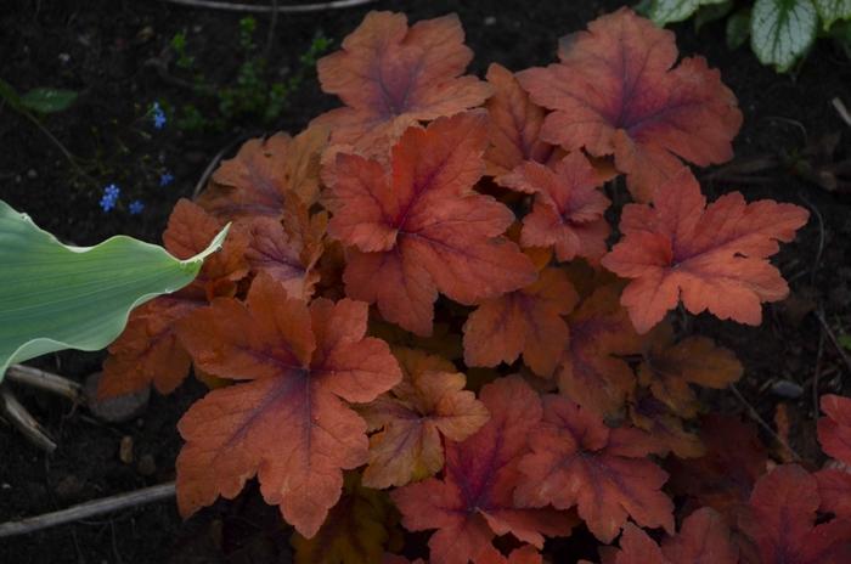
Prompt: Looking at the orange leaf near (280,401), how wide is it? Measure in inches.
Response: Probably around 3.0 in.

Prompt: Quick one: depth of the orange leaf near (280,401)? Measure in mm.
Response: 520 mm or so.

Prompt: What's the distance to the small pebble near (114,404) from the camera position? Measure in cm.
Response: Around 66.4 cm.

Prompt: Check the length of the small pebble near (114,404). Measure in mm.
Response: That's around 27 mm.

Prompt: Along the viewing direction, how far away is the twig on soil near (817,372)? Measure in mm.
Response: Roughly 678 mm from the viewpoint.

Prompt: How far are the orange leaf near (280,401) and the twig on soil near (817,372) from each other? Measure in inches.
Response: Looks like 11.1 in.

